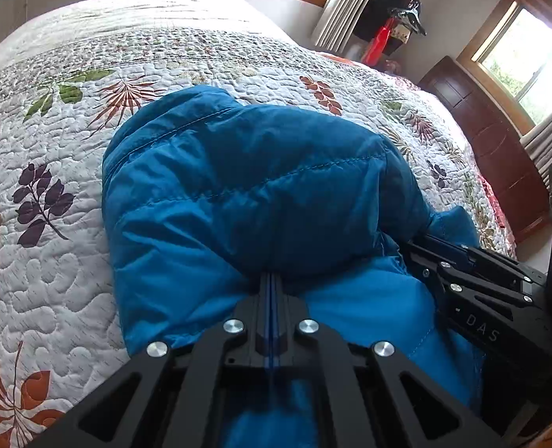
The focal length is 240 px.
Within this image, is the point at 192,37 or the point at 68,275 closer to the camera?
the point at 68,275

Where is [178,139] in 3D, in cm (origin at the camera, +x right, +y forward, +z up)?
(-5.2, 11.6, 4.5)

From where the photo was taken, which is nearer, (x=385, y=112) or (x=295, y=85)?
(x=295, y=85)

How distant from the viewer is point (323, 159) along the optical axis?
0.386ft

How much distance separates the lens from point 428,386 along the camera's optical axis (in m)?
0.047

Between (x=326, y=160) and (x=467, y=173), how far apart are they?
1.813ft

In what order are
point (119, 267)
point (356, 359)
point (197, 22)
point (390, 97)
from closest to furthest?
point (356, 359)
point (119, 267)
point (197, 22)
point (390, 97)

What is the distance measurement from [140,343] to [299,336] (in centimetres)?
6.9

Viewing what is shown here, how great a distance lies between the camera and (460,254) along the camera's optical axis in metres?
0.138

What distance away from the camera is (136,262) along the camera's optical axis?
0.310ft

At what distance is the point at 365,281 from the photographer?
0.391 feet

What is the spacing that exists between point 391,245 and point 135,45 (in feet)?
1.427

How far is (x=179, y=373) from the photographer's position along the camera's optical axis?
6.1 centimetres

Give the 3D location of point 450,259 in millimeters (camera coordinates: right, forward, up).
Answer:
(129, 143, -26)

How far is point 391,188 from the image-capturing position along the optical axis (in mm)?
129

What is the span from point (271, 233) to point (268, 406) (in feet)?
0.250

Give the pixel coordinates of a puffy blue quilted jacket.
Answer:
[252, 184]

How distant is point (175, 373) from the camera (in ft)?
0.198

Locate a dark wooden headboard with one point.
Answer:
(484, 137)
